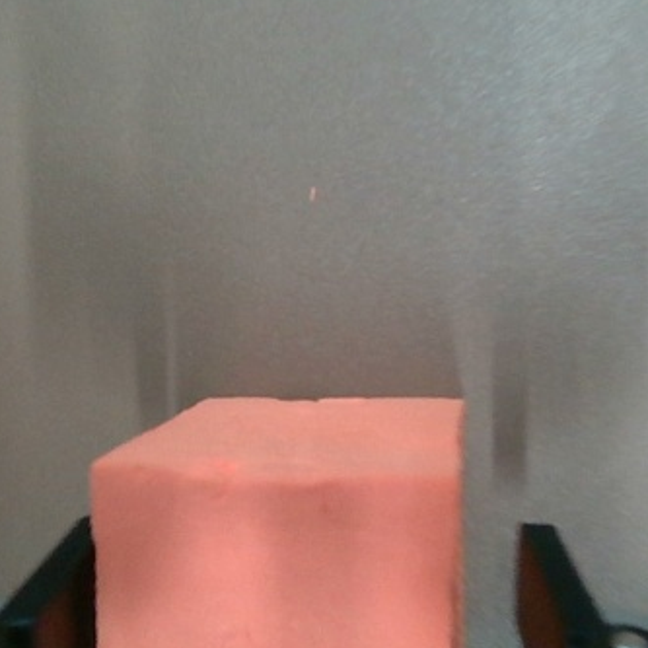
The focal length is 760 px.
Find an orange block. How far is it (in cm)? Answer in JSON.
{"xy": [275, 534], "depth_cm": 12.5}
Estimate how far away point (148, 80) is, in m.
0.185
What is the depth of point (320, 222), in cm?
18.0
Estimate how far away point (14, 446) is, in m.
0.192
